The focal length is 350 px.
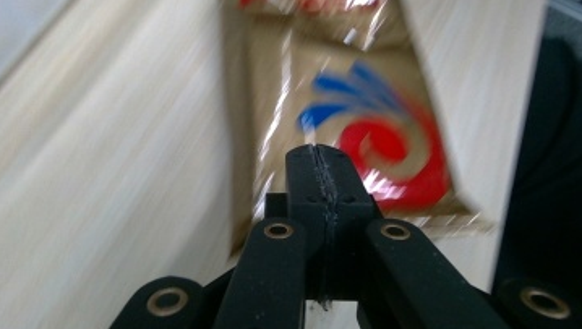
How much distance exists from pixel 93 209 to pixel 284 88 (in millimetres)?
86

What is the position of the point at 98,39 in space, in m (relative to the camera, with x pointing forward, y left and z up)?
(0.153, 0.086, 0.056)

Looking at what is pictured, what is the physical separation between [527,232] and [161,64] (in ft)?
0.79

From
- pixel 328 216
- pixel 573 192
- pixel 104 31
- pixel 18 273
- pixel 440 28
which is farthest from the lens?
pixel 573 192

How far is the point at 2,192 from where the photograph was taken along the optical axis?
12.8cm

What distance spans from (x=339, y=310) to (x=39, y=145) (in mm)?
132

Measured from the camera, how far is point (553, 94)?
248 millimetres

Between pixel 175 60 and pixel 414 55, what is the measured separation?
0.352 feet

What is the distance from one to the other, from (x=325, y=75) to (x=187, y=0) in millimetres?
80

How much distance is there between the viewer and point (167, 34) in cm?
15.8

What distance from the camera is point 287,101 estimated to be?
0.14 meters

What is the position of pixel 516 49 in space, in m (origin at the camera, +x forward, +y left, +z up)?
(0.183, -0.118, 0.060)

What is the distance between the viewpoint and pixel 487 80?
17.4 cm

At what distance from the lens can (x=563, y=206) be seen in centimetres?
22.4

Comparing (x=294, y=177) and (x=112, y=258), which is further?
(x=112, y=258)

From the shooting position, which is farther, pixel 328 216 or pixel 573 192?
pixel 573 192

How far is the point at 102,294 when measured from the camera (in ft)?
0.40

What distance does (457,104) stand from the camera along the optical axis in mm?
168

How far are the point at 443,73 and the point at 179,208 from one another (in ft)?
0.45

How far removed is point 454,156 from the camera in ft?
0.52

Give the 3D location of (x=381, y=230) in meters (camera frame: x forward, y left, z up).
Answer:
(0.071, -0.018, -0.013)

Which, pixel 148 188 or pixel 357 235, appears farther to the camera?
pixel 148 188

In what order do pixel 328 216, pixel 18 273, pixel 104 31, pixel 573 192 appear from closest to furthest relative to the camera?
pixel 328 216 → pixel 18 273 → pixel 104 31 → pixel 573 192
